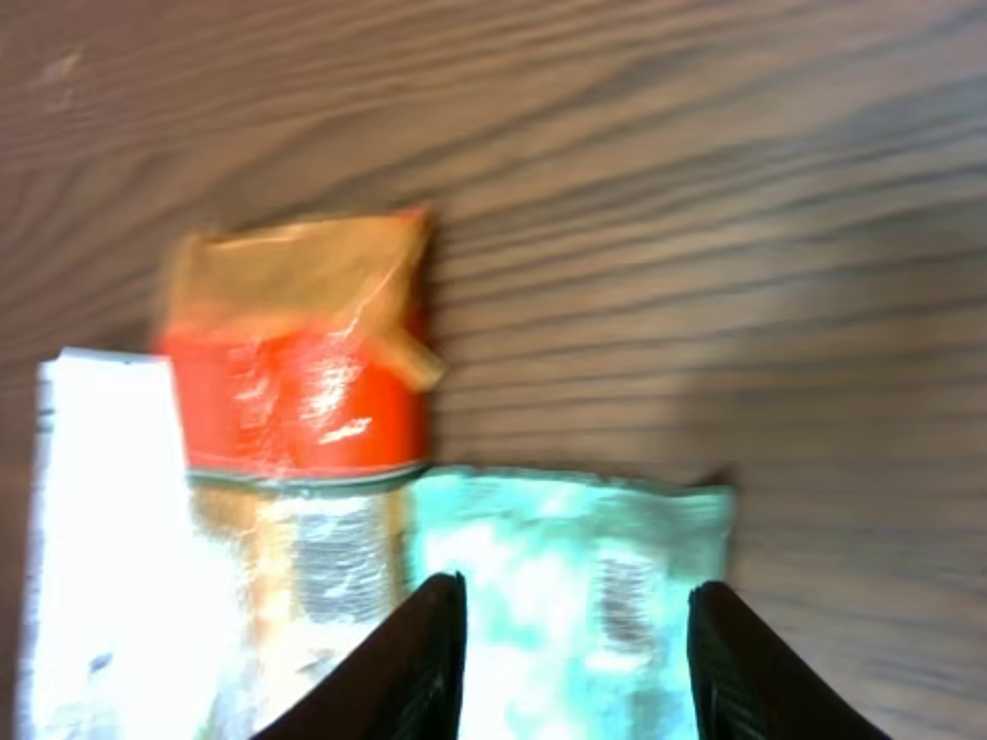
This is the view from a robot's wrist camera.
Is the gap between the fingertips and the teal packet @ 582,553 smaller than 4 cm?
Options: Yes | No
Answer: No
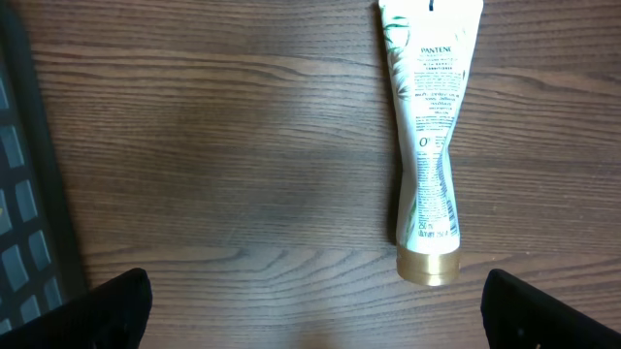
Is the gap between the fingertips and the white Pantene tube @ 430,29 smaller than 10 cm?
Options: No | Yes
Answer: No
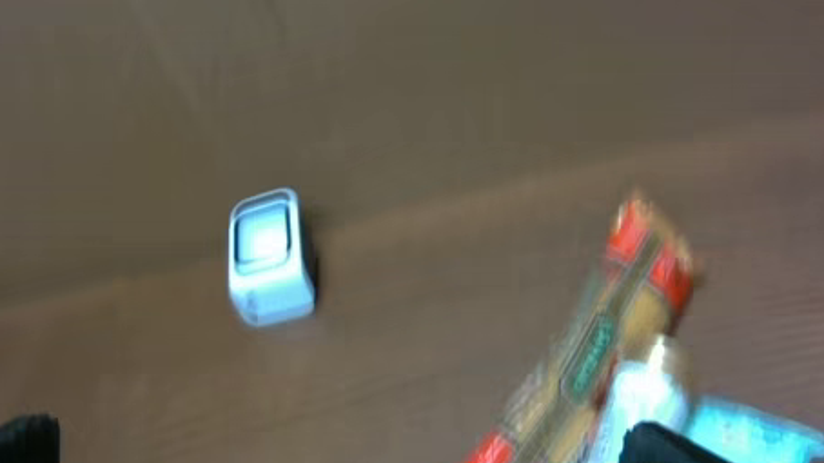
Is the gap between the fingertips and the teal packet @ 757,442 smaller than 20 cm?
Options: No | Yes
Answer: No
